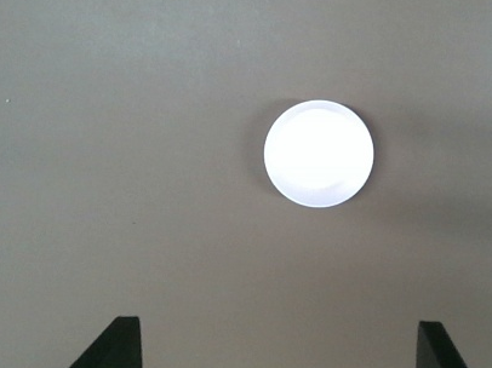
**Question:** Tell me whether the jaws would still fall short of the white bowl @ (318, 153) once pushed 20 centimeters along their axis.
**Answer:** Yes

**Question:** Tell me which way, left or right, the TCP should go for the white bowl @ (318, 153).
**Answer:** Right

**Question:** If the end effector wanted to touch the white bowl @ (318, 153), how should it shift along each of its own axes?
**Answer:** 2.0 centimeters to the right, 4.9 centimeters up, 39.5 centimeters forward

